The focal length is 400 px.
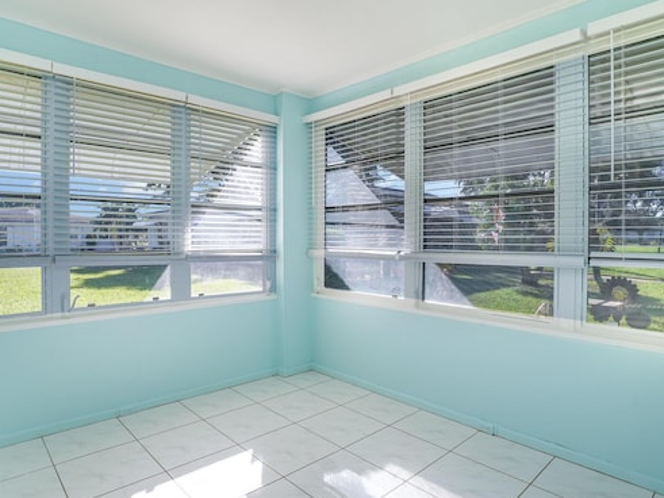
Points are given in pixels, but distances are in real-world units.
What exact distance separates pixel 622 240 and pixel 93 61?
3557 millimetres

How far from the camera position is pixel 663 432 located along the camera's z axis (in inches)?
85.2

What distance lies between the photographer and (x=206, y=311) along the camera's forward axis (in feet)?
11.1

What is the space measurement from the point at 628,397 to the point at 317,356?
8.11 ft

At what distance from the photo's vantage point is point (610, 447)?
91.2 inches

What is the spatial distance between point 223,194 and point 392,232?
1.50 metres

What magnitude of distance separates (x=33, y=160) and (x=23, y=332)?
111cm

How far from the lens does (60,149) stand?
104 inches

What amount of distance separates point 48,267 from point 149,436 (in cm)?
132

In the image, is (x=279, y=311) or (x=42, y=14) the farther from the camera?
(x=279, y=311)

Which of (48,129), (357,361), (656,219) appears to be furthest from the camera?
(357,361)

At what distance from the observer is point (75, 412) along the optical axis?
2707 millimetres

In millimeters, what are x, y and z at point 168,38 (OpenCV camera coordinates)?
(-1145, -1469, 2737)

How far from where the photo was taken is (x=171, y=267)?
323 cm

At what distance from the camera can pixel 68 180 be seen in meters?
2.69

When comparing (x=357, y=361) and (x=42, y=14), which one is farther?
(x=357, y=361)

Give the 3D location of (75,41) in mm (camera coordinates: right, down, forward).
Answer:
(-1775, -1433, 2679)

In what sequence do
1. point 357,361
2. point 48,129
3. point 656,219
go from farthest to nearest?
point 357,361 > point 48,129 > point 656,219

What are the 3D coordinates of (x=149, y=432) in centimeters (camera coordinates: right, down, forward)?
(-124, 124, 270)

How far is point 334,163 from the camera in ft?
12.4

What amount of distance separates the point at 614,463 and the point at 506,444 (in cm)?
56

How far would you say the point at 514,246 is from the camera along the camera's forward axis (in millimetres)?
2691

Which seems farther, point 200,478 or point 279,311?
point 279,311
